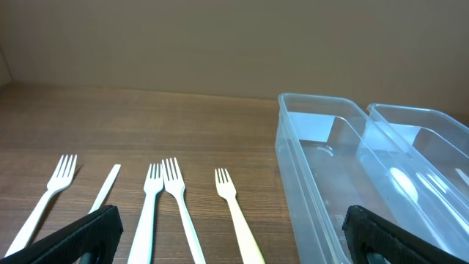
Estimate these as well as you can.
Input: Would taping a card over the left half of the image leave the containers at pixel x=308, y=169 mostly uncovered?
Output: Yes
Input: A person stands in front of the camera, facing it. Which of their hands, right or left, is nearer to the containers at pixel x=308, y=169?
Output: Left
